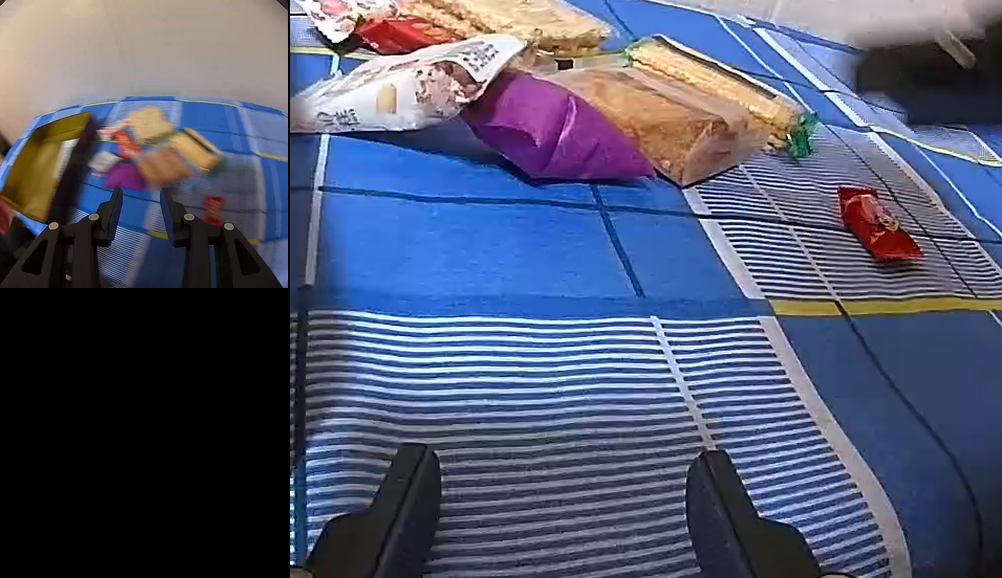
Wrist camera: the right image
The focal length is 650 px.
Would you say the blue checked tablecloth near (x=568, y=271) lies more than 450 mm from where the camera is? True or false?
false
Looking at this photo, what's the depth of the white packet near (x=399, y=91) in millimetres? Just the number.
187
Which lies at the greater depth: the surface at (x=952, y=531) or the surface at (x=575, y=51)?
surface at (x=575, y=51)
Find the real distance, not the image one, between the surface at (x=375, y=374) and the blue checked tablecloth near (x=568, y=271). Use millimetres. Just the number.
68
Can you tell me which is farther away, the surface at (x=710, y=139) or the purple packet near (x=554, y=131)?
surface at (x=710, y=139)
